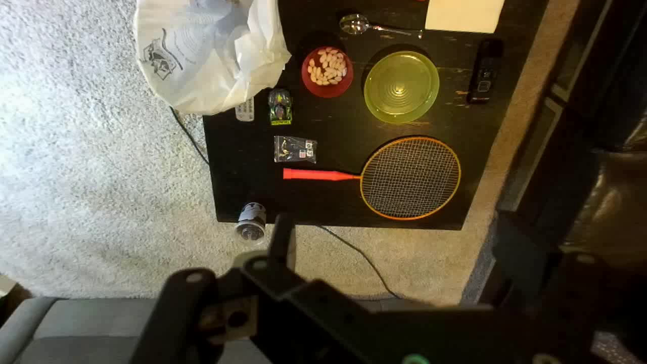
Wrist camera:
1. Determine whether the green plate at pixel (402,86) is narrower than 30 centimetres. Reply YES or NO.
YES.
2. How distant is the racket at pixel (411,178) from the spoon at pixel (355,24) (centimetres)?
46.6
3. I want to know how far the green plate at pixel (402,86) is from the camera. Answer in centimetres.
92.7
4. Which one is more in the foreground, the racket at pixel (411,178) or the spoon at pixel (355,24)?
spoon
